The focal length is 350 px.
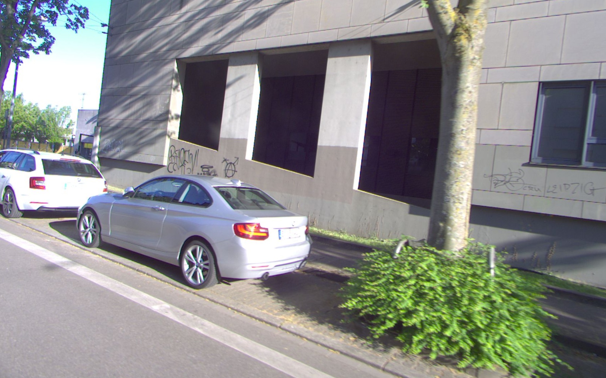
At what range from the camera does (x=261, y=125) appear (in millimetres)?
19821

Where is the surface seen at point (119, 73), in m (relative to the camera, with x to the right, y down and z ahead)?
(-7.85, -4.75, 15.35)

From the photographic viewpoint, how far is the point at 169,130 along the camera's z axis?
13.5 metres

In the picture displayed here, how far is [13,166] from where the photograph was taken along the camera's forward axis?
7.99 meters

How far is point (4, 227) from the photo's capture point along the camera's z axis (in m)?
6.97

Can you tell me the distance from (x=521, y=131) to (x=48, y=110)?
63633mm

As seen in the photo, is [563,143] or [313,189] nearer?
[563,143]

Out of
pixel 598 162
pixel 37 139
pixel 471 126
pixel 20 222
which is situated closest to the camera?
pixel 471 126

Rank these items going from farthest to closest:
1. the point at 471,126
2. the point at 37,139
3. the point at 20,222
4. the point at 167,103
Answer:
the point at 37,139 → the point at 167,103 → the point at 20,222 → the point at 471,126

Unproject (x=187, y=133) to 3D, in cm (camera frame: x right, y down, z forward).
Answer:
(-630, -296, 1960)

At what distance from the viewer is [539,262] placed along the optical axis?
7.19 meters

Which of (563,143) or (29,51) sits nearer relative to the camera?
(563,143)

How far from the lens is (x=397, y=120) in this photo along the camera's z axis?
51.8 ft

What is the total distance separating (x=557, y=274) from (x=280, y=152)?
551 inches

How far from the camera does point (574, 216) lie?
6784 mm

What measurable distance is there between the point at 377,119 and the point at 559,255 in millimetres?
10370

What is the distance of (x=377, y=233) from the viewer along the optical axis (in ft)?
29.6

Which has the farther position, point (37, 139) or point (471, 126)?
point (37, 139)

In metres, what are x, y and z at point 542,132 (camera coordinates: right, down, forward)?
(4.96, -1.13, 7.24)

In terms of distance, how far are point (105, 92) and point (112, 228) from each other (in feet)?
40.7

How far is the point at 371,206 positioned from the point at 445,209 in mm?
5114

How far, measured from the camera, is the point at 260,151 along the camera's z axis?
19788 millimetres

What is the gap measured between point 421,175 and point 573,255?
8384 mm
